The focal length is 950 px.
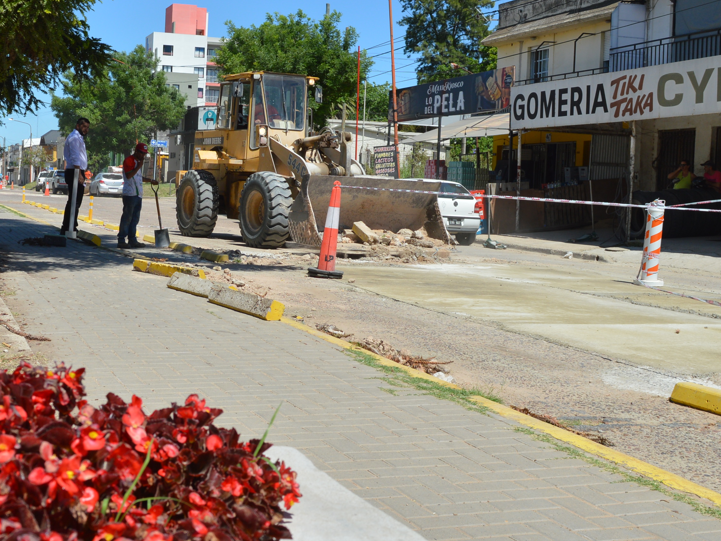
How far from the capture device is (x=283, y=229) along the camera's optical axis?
1686 cm

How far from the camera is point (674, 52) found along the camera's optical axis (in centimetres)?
2784

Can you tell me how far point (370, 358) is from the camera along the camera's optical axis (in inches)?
294

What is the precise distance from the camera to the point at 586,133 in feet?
100

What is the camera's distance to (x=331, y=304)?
1079 cm

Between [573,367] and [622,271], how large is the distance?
36.7 feet

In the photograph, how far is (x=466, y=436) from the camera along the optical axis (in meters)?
5.41

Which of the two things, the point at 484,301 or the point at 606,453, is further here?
the point at 484,301

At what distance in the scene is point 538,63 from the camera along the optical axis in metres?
35.9

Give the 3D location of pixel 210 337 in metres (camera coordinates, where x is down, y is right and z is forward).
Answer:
(0.56, -1.26, 7.90)

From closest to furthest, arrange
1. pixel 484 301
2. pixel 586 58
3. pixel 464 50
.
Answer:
pixel 484 301 < pixel 586 58 < pixel 464 50

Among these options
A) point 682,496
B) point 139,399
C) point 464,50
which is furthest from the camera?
point 464,50

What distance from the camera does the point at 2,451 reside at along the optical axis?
7.35 feet

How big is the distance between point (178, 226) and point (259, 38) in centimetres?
2901

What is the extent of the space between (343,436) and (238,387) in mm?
1133

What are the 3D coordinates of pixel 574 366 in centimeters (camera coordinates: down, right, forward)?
(76, 167, 785)

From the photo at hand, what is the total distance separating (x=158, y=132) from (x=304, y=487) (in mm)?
68338

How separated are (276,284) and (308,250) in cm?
532

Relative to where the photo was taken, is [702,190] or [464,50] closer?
[702,190]

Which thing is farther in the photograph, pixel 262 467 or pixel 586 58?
pixel 586 58

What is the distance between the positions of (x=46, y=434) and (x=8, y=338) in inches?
193

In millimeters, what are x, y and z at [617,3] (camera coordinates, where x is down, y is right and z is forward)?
(-8220, 7827, 30373)

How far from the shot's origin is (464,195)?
2219 centimetres
